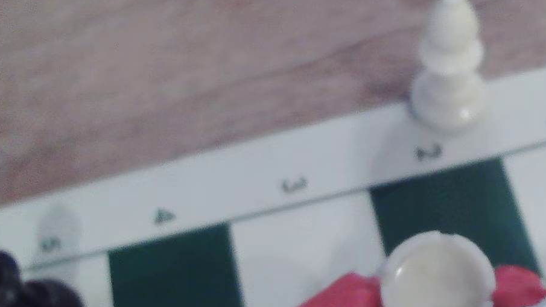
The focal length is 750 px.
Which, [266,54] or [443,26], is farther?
[266,54]

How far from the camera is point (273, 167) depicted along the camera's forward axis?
205 mm

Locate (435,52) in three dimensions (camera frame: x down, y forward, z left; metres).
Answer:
(-0.025, 0.182, -0.040)

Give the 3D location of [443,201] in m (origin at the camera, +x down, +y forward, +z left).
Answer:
(0.013, 0.191, -0.044)

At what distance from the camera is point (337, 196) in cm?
19.7

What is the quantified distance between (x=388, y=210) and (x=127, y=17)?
0.11m

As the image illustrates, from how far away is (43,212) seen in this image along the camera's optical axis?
0.692ft

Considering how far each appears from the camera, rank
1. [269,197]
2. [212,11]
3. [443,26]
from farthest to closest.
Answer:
[212,11], [269,197], [443,26]

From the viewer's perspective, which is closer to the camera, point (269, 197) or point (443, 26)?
point (443, 26)

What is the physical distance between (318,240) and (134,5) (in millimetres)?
110

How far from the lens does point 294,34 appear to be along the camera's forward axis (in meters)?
0.23

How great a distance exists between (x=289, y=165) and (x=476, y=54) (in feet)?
0.19

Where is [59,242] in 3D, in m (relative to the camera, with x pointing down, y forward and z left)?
(0.026, 0.205, 0.064)

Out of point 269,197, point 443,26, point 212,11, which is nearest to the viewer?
point 443,26

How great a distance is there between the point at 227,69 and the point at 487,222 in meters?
0.09

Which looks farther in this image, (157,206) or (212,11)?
(212,11)

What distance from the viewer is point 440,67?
0.18 meters

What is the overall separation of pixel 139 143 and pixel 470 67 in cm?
9.9

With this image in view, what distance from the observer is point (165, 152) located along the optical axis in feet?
0.70

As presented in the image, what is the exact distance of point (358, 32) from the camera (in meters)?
0.22

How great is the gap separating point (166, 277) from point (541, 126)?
11.1 centimetres

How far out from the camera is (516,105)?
0.660 feet

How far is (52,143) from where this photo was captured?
224mm
